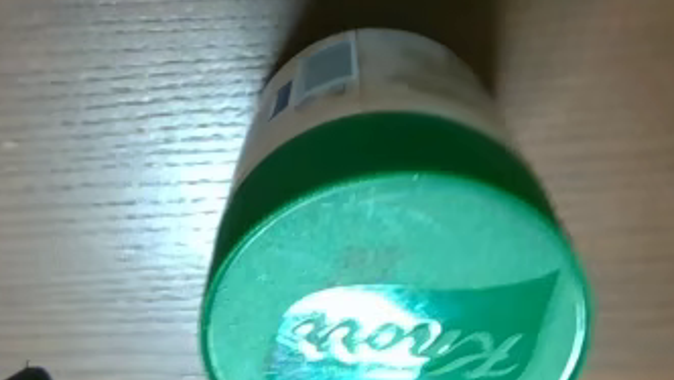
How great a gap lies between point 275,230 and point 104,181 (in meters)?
0.103

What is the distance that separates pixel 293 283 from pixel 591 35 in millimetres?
112

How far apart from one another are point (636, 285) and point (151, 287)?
153 mm

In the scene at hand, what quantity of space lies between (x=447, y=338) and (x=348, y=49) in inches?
2.85

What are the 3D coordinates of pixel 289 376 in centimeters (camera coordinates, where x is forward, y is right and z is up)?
(11.3, -0.8, -3.2)

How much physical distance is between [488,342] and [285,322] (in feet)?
0.112

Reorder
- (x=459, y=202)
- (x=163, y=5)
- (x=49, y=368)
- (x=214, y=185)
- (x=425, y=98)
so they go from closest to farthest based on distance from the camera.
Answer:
(x=459, y=202), (x=425, y=98), (x=163, y=5), (x=214, y=185), (x=49, y=368)

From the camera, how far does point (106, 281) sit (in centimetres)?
20.5

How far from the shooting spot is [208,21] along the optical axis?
0.168 meters

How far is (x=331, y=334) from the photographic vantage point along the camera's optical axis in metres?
0.109

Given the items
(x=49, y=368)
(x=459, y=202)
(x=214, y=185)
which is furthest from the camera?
(x=49, y=368)

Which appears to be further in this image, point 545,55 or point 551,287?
point 545,55

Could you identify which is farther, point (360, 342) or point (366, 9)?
point (366, 9)

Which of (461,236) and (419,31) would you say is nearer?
(461,236)

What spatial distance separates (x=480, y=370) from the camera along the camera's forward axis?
113 mm

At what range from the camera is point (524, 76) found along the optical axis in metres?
0.174

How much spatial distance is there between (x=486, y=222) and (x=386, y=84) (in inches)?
1.61

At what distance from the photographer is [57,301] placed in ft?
0.683

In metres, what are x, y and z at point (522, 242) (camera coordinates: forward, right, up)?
(0.104, 0.030, -0.008)

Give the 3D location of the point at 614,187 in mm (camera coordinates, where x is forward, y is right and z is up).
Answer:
(191, 82, 1)

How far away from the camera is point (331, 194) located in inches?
3.99

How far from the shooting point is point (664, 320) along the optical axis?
0.214 metres

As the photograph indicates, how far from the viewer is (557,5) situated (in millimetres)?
166
